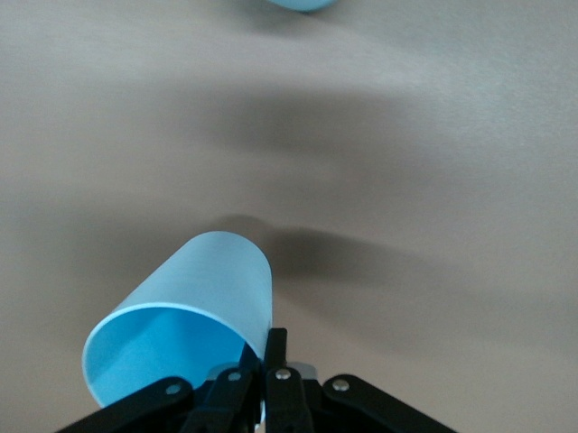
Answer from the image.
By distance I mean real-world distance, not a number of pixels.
Between pixel x=49, y=264 and pixel x=365, y=14, how far is it? Roughly is fine.
approx 31 cm

Which sits closer to the camera, pixel x=480, y=390 or pixel x=46, y=309, in this frame?
Pixel x=480, y=390.

What is the depth value of pixel x=365, y=14? Roughly is fine.
Pixel x=365, y=14 sits about 19 cm away.

Is it pixel x=335, y=241 or pixel x=49, y=264 that's closer to the camera?
The closer one is pixel x=335, y=241.

how far pixel x=312, y=356 from pixel x=480, y=390
Roughly is fine.
Estimated: 12 cm.

